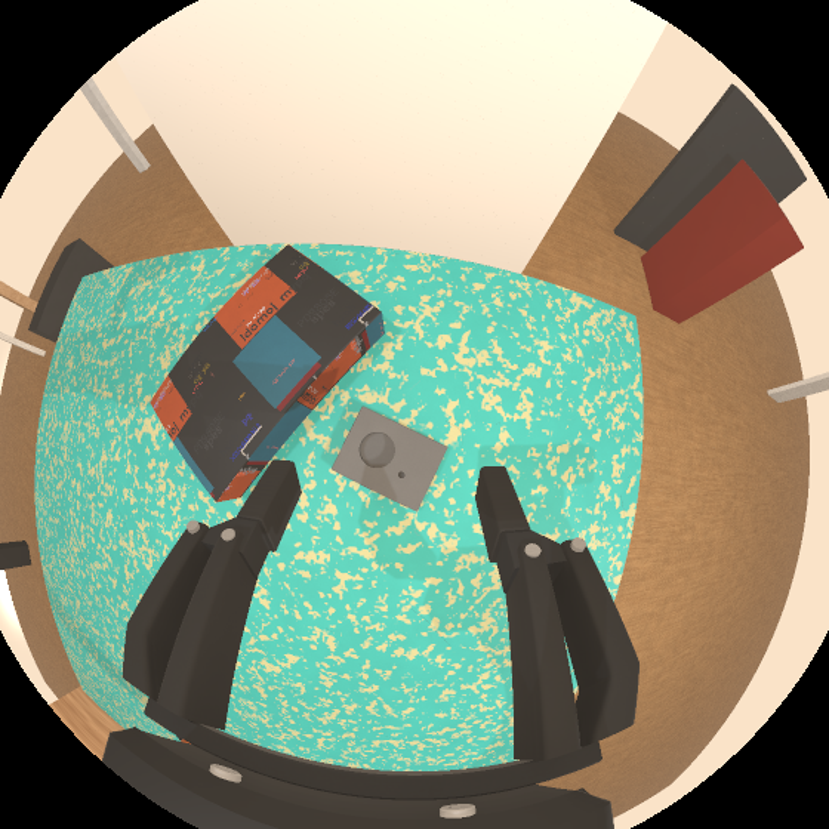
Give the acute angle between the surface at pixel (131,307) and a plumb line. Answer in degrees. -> 90
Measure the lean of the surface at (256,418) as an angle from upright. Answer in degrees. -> 90
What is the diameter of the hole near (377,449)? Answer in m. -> 0.024
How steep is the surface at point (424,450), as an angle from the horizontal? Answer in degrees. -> 0
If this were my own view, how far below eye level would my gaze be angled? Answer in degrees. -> 81
